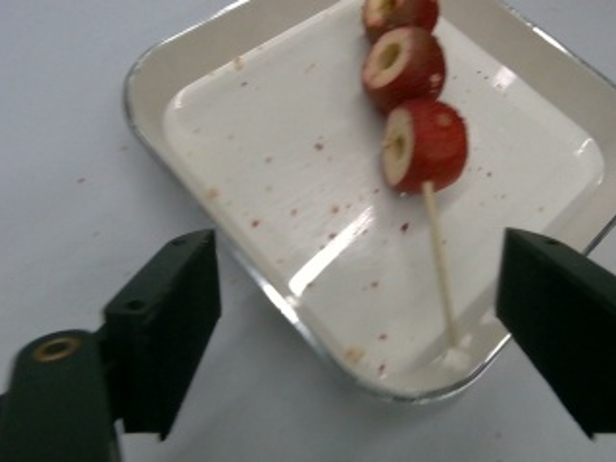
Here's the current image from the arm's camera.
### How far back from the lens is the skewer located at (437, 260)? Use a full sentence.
The skewer located at (437, 260) sits 14 centimeters from the camera.

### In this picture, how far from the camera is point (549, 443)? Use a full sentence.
The range from the camera to point (549, 443) is 12 centimeters.

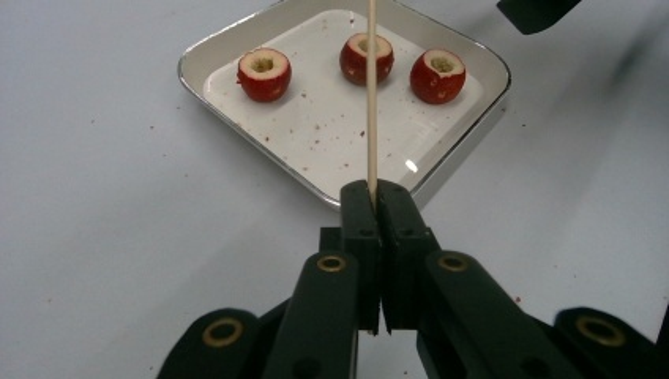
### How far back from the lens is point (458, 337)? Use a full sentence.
Point (458, 337) sits 5 centimeters from the camera.

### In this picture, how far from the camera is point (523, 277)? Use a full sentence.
The range from the camera to point (523, 277) is 15 centimeters.

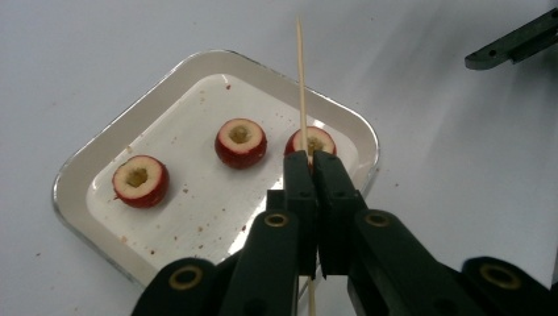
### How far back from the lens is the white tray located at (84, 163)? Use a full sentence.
The white tray located at (84, 163) sits 17 centimeters from the camera.

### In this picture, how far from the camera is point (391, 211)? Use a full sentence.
The range from the camera to point (391, 211) is 17 centimeters.

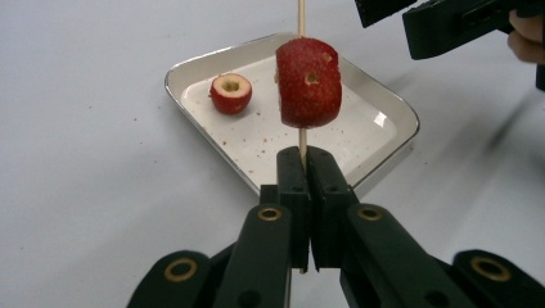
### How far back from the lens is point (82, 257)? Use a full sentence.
Point (82, 257) sits 13 centimeters from the camera.

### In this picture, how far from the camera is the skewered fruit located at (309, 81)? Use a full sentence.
The range from the camera to the skewered fruit located at (309, 81) is 8 centimeters.

